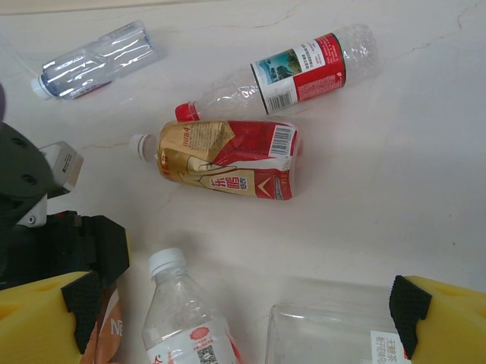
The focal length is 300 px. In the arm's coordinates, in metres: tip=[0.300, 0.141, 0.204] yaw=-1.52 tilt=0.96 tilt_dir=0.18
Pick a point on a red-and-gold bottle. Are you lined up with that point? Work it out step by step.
Red-and-gold bottle: at (228, 159)
Where the gripper would land if it went straight down: (285, 319)
Error right in the picture ~ -0.039 m
Error up in the picture ~ 0.132 m
Picture right, in the arm's axes = (cos(yaw), sin(yaw)) = (cos(-1.52), sin(-1.52)) = (0.051, -0.999)
Picture up, in the arm's axes = (-sin(yaw), cos(yaw)) = (0.999, 0.051)
Move = error right * picture right + error up * picture up = -0.039 * (0.051, -0.999) + 0.132 * (0.999, 0.051) = (0.130, 0.046) m
Goal = tip + move = (0.300, 0.141) + (0.130, 0.046) = (0.430, 0.187) m
Distance to move = sqrt(0.130**2 + 0.046**2) = 0.138 m
Lined up (within 0.02 m)? 0.138 >= 0.02, so no
